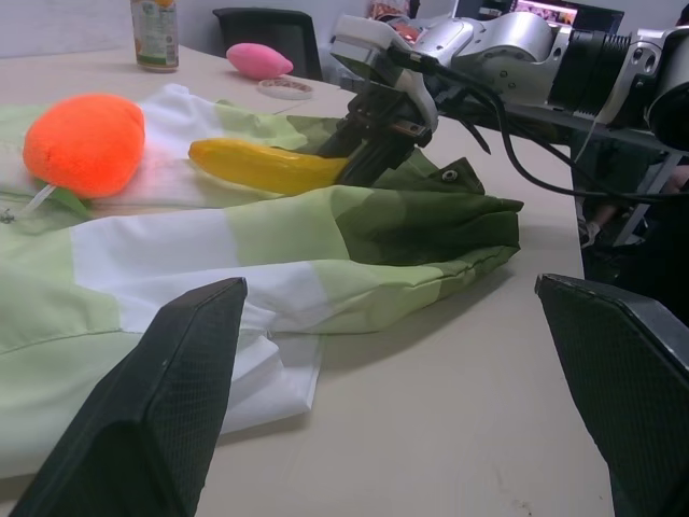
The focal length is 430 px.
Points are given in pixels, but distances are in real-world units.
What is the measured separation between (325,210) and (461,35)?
0.185 m

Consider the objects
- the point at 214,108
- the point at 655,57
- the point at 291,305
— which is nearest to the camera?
the point at 291,305

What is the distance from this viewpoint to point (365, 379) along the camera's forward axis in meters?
0.223

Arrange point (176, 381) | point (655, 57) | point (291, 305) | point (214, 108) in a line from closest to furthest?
point (176, 381) → point (291, 305) → point (655, 57) → point (214, 108)

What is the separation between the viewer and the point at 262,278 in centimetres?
20.8

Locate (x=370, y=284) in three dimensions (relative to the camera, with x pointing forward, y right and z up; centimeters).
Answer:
(22.5, 1.4, -1.3)

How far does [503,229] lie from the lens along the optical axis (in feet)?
1.027

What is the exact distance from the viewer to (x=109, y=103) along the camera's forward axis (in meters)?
0.304

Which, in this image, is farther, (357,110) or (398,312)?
(357,110)

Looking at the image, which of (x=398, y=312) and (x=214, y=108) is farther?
(x=214, y=108)

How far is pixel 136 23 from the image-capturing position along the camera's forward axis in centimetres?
65.8

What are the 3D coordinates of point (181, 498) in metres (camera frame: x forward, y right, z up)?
(0.064, -0.025, -0.037)

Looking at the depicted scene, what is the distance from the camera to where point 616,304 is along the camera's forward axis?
7.4cm

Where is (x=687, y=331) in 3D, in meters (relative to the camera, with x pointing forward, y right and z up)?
(0.066, 0.055, -0.011)

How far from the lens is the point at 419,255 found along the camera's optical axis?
0.977 ft

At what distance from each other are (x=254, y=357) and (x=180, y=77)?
65.3 centimetres

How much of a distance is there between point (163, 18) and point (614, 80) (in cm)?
65.2

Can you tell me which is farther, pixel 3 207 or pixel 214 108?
pixel 214 108

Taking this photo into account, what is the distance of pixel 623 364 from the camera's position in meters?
0.071

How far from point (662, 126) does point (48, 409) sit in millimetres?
391

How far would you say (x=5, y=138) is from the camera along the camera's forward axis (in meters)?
0.312

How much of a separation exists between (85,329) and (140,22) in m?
0.665

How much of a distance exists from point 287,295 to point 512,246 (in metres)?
0.192
